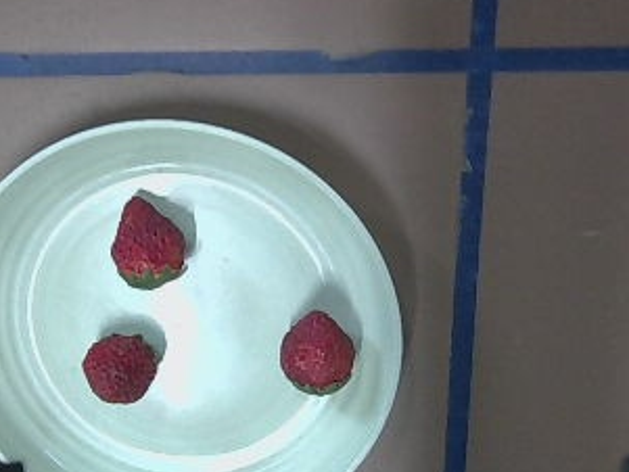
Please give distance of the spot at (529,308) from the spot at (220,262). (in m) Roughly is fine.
0.14 m.
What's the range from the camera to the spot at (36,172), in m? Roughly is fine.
0.39 m.
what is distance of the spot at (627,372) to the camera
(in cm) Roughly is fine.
44 cm.
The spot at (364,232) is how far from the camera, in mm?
396 mm.
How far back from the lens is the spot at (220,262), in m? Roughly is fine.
0.42 m.
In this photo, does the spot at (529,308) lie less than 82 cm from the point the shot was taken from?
Yes.
